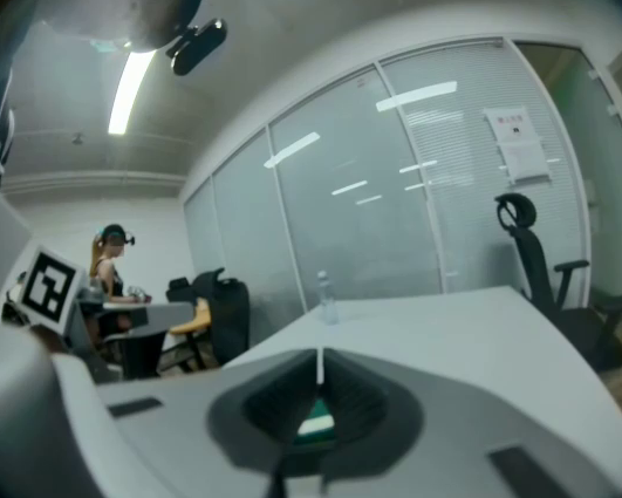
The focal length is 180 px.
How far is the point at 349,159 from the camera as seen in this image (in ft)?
3.77

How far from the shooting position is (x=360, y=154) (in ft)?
3.62

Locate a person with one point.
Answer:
(110, 275)

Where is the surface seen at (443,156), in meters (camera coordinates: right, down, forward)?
(0.769, -0.566, 0.827)

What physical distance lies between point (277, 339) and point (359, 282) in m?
0.73

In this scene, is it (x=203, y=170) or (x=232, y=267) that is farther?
(x=203, y=170)

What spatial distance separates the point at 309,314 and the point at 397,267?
62.6 centimetres

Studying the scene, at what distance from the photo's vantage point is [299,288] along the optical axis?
4.868 ft

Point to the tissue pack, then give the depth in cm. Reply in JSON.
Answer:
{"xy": [316, 418], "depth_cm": 18.4}

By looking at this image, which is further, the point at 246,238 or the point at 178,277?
the point at 178,277

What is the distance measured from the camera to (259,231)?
66.65 inches

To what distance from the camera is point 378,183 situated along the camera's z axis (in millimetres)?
1060

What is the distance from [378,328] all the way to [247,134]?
2.13 m

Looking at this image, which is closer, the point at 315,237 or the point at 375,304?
the point at 375,304

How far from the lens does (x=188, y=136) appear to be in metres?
2.49

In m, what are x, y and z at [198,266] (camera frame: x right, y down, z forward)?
(-1.823, 0.258, 2.584)

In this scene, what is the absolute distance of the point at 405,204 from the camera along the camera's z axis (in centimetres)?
98.3

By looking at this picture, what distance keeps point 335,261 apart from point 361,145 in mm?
839

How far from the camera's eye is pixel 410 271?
998 millimetres
